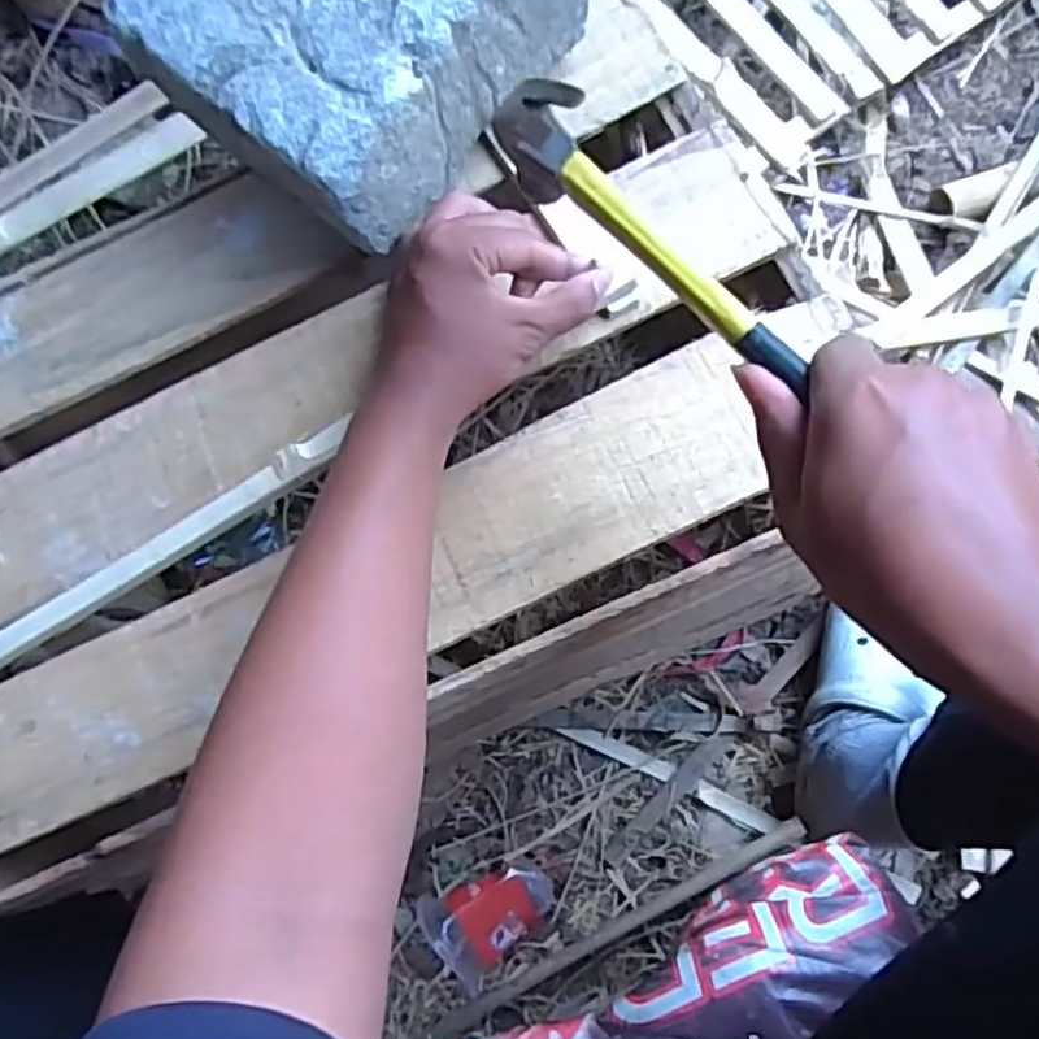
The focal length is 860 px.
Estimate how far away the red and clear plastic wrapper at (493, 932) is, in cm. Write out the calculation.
Edge pixels: (544, 874), (451, 975)
Actual size ≈ 11.7 cm
Size in the image = √((544 − 451)² + (975 − 874)²) = 137 px
Distance from the camera = focal length × actual size / size in the image = 860 × 11.7 / 137 = 73.4 cm
